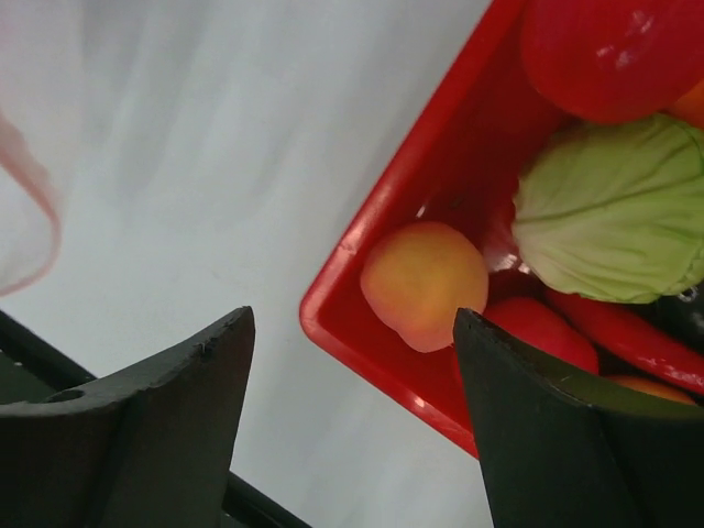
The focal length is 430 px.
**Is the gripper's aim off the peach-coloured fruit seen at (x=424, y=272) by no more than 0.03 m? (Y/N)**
N

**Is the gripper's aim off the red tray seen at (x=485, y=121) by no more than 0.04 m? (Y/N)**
N

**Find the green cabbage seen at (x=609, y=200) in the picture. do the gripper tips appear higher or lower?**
Lower

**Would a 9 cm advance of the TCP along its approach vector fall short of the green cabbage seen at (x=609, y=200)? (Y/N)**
N

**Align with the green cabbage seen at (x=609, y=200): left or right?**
Right

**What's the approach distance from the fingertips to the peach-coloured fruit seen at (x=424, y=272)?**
58 mm

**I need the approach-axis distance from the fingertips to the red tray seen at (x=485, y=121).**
157 mm

